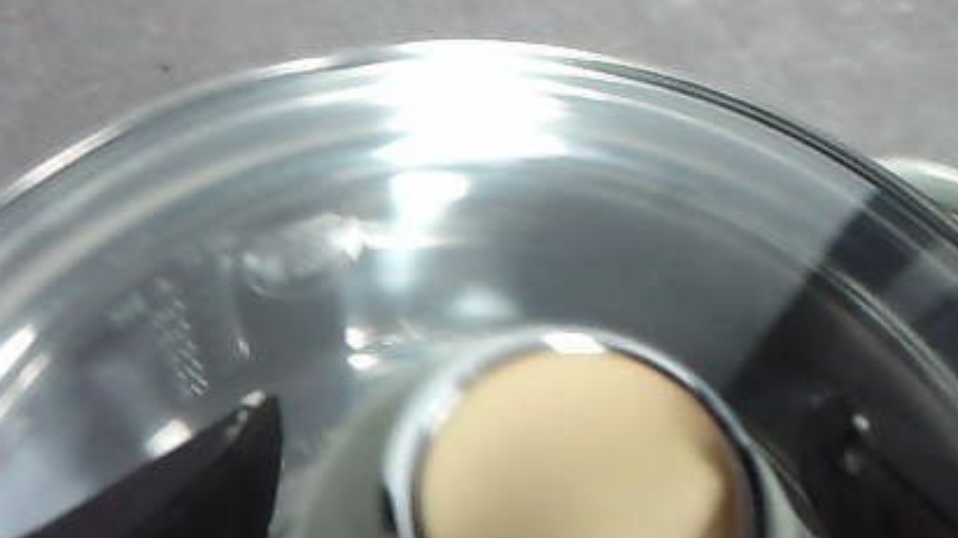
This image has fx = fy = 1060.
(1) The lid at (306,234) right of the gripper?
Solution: No.
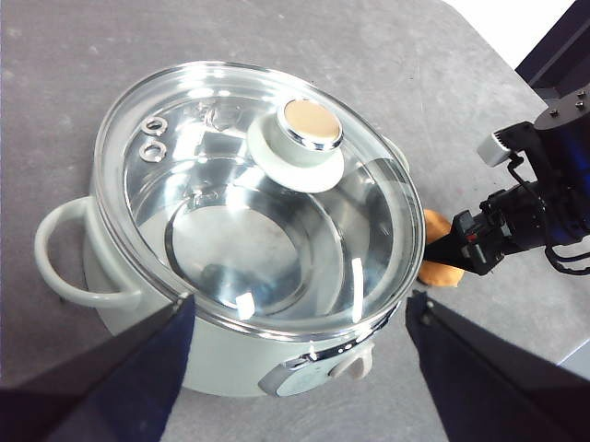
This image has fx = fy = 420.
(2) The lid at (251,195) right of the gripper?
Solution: No.
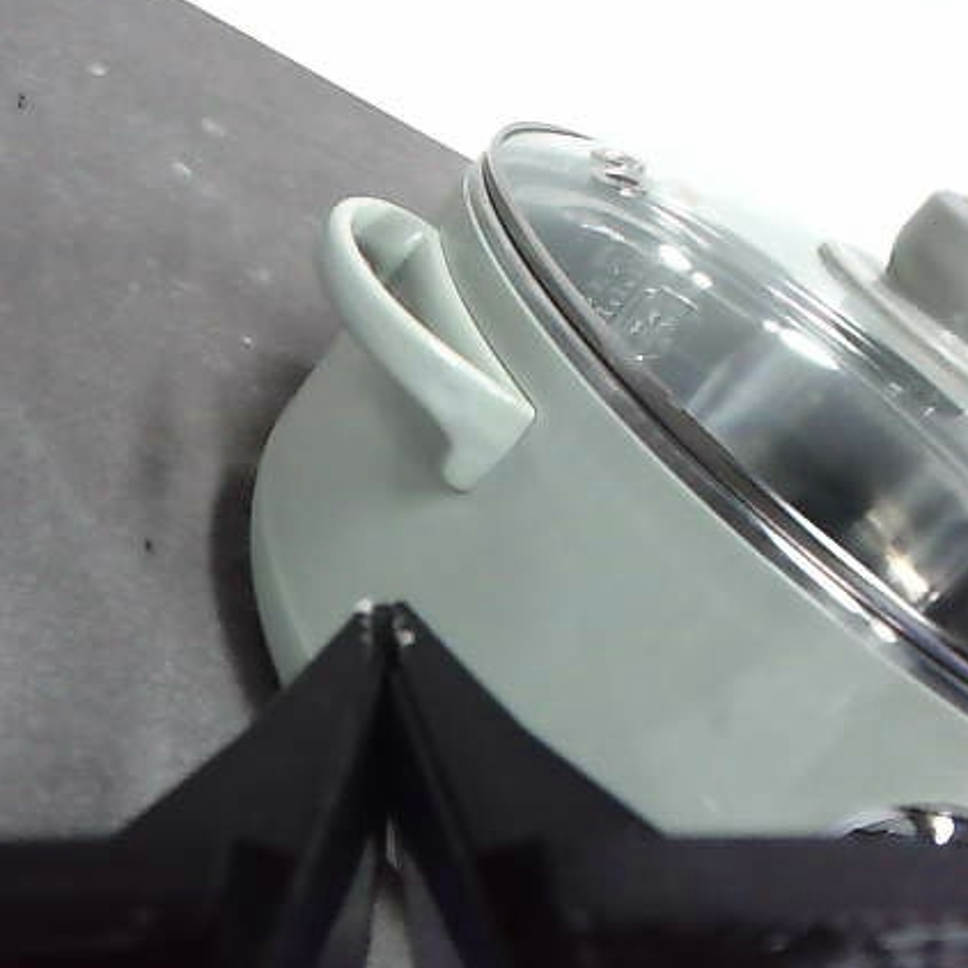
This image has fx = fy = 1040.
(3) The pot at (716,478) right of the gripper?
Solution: Yes.
